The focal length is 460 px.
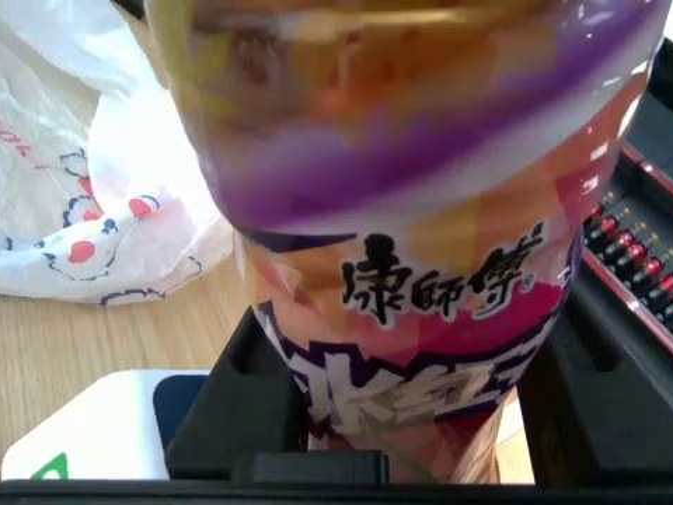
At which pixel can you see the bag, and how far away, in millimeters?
[55, 167], 305 millimeters

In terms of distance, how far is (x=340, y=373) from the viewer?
0.073m

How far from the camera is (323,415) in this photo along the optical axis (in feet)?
0.270

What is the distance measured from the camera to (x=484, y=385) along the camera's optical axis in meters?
0.076

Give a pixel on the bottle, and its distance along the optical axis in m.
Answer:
(418, 183), 0.052 m

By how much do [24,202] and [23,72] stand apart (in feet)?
0.446

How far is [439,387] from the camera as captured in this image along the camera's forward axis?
0.074 metres

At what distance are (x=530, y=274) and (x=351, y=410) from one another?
0.038 metres

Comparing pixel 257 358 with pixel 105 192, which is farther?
pixel 105 192

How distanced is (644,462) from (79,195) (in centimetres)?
32.5

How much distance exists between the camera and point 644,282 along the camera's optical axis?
168.3cm

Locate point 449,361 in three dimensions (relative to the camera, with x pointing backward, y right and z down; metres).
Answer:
(-0.070, 0.018, 0.017)

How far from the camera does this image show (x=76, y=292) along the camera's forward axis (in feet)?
0.721

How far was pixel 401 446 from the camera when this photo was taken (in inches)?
3.32

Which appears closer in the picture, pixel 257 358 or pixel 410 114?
pixel 410 114

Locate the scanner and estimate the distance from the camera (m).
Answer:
[105, 435], 0.150 m

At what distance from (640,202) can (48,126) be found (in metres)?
2.046

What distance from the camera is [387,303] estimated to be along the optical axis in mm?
63

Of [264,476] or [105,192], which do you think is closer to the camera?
[264,476]

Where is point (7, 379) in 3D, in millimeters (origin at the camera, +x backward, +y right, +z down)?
(-191, -130, 50)
